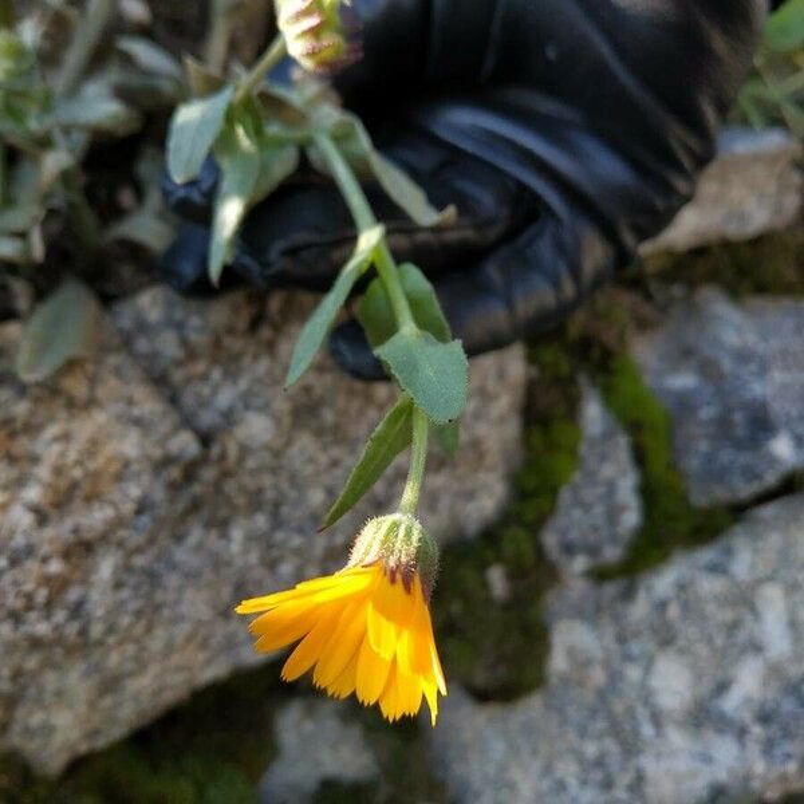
The grey rock at (596, 495) width?
A. 0.5 inches
B. 0.3 inches
C. 0.9 inches
D. 1.6 inches
C. 0.9 inches

Tell me which of the green stem at (365, 225) and the flower head at (361, 627) is more distant from the lens.
A. the flower head
B. the green stem
B. the green stem

Could you tell me whether the flower head at (361, 627) would fit into a gap 2 inches wide?
A. No
B. Yes
B. Yes

Tell me the actual length of the grey rock at (596, 495).
A. 1.0 inches
B. 0.5 inches
C. 2.1 inches
D. 0.2 inches
C. 2.1 inches

Quick one: depth of the grey rock at (596, 495)?
A. 18.9 inches
B. 4.2 inches
C. 8.9 inches
D. 2.0 inches
A. 18.9 inches

